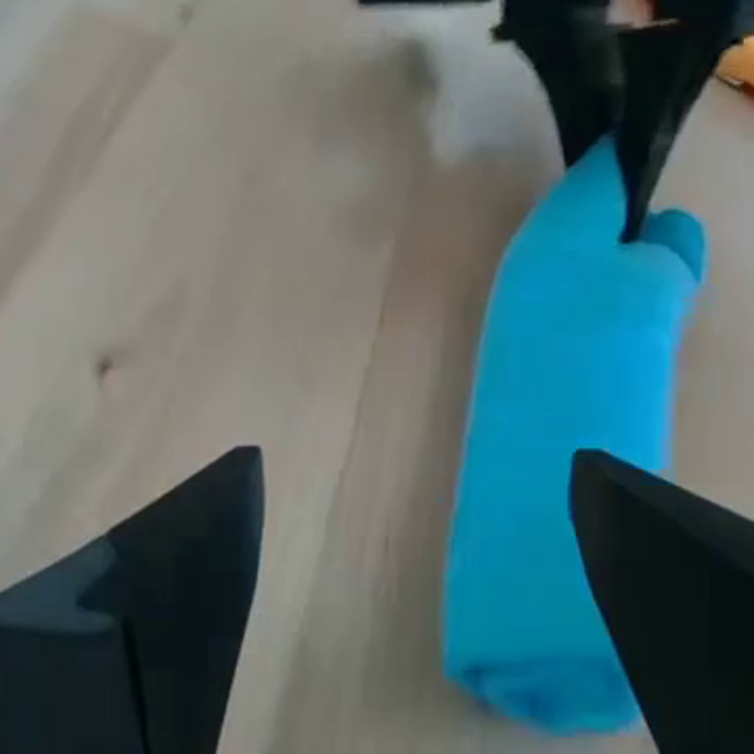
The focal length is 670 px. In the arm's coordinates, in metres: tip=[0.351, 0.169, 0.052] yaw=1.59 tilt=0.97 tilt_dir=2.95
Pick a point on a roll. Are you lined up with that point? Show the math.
Roll: pixel (568, 493)
Where the gripper would land if it went straight down: (312, 591)
Gap right in the image ~ 0.016 m
Gap up in the image ~ -0.007 m (as if seen from straight overhead; perspective puts the point's pixel above the landing spot)
Image right, in the arm's axes = (cos(yaw), sin(yaw)) = (cos(1.59), sin(1.59)) = (-0.019, 1.000)
Image up, in the arm's axes = (-sin(yaw), cos(yaw)) = (-1.000, -0.019)
Move = gap right * image right + gap up * image up = 0.016 * (-0.019, 1.000) + (-0.007) * (-1.000, -0.019) = (0.007, 0.016) m
New position = tip + move = (0.351, 0.169) + (0.007, 0.016) = (0.358, 0.185) m
Length of the move = sqrt(0.007**2 + 0.016**2) = 0.017 m
Lined up (within 0.02 m)? 0.017 < 0.02, so yes
